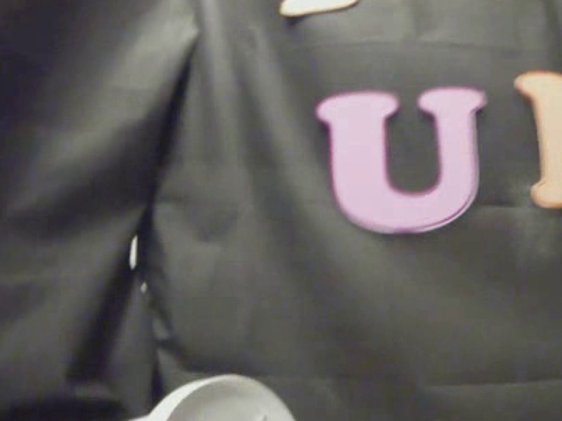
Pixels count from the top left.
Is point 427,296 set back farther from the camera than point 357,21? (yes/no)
no
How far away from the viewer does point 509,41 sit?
810 millimeters
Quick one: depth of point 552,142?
736 millimeters
